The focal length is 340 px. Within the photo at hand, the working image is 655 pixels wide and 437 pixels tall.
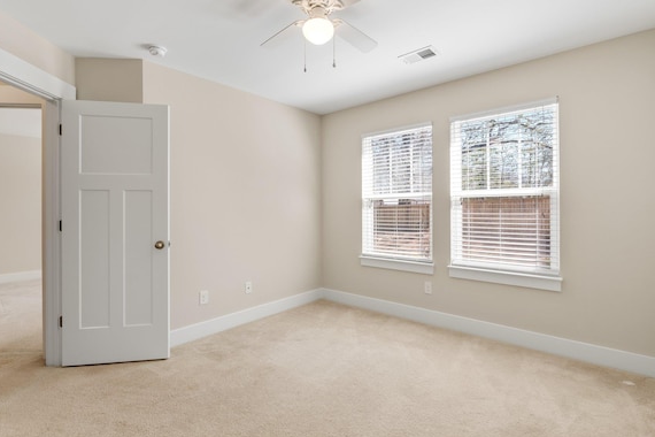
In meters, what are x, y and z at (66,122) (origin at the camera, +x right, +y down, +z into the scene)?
(-2.08, -0.77, 2.71)

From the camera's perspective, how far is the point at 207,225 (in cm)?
350

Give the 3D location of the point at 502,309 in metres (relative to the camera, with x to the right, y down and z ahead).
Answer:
(1.66, 0.86, 3.20)

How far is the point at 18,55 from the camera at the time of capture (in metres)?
2.38

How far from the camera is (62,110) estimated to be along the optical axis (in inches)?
107

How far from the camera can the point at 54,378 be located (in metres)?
2.58

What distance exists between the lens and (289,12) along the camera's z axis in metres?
2.23

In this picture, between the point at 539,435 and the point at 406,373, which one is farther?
the point at 406,373

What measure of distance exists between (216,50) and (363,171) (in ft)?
7.25

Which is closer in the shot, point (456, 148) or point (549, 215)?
point (549, 215)

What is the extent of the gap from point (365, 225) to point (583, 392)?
2605 mm

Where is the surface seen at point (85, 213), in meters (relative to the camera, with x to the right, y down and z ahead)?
(-1.95, -0.05, 2.76)

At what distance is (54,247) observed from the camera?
2757mm

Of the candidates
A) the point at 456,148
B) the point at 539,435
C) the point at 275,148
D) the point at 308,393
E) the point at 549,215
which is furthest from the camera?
the point at 275,148

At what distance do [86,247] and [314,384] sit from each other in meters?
2.10

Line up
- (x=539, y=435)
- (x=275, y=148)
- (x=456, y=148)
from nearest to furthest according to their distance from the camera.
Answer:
(x=539, y=435) → (x=456, y=148) → (x=275, y=148)

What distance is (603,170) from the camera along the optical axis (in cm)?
265

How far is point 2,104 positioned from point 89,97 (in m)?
0.92

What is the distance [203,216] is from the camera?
3471 millimetres

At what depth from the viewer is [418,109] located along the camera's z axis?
3.73m

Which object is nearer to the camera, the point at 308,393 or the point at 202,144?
the point at 308,393

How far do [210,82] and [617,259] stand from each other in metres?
3.96

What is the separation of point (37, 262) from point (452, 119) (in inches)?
293
